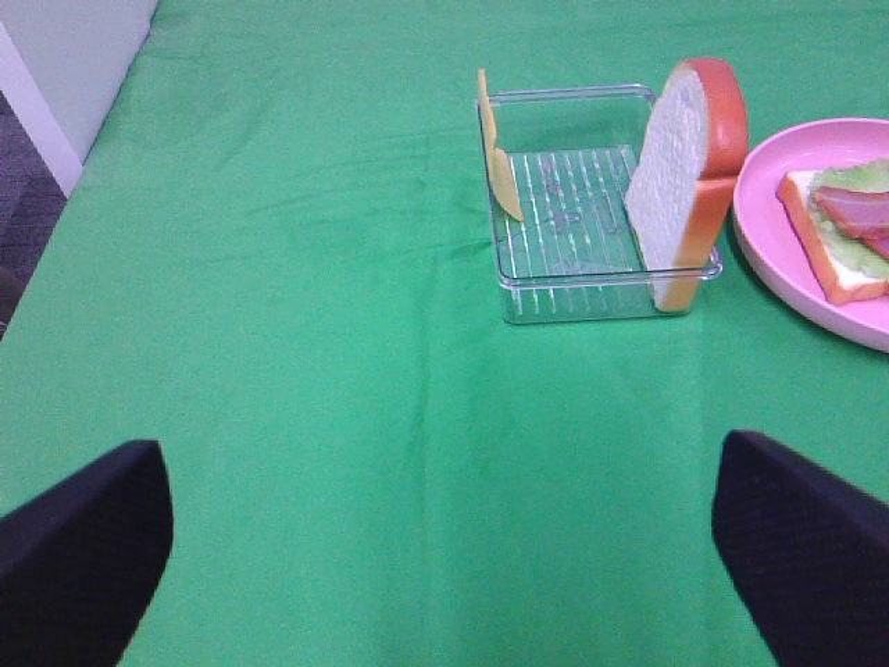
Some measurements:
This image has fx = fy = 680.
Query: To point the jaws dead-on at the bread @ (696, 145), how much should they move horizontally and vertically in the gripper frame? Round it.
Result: 14 centimetres to the right / 2 centimetres up
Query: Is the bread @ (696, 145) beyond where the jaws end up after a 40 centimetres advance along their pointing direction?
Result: no
